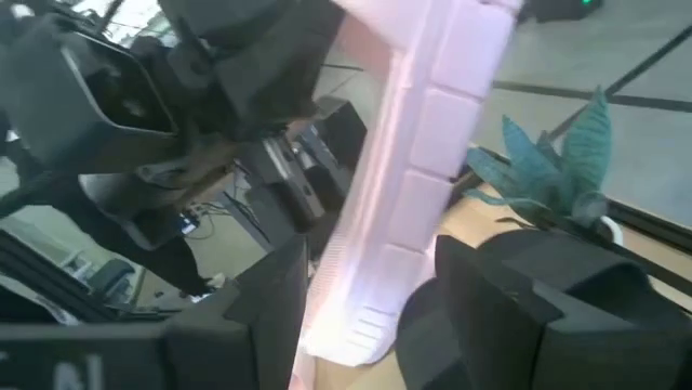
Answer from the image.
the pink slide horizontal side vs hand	Right.
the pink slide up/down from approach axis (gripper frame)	Up: 6.2 cm.
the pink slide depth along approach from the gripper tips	1.7 cm.
